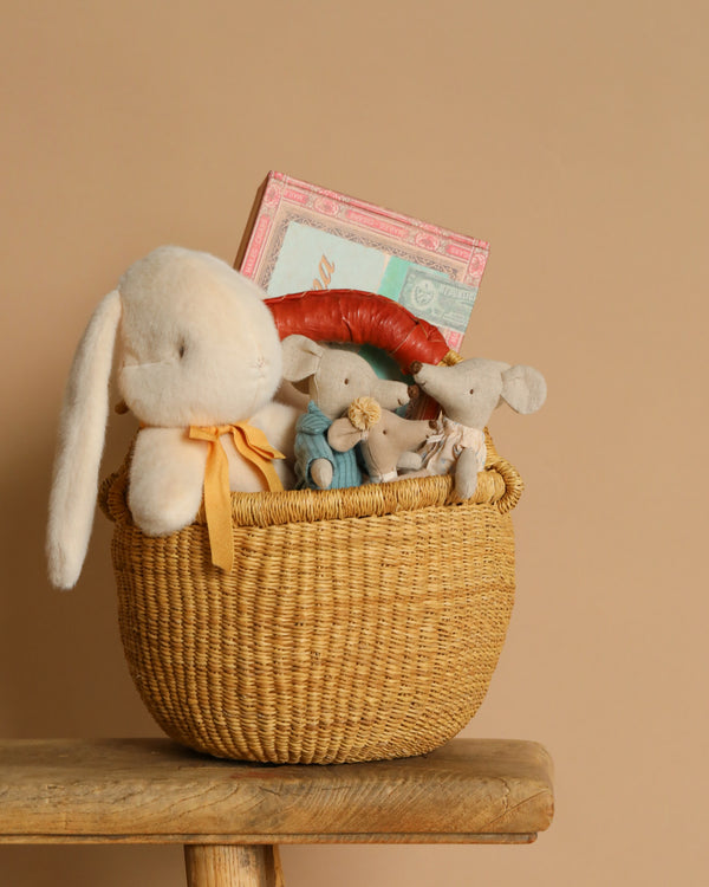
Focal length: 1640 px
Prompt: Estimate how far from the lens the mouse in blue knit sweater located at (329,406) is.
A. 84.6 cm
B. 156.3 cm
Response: A

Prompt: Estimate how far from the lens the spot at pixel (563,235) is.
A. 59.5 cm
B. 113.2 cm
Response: B

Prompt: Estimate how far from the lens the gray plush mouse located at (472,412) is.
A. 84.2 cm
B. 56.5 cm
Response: A

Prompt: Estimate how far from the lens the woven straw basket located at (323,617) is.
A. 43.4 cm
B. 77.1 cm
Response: B

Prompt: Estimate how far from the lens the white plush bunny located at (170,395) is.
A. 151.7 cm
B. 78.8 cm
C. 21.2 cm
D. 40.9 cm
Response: B

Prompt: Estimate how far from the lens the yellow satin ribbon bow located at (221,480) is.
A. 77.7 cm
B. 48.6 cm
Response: A

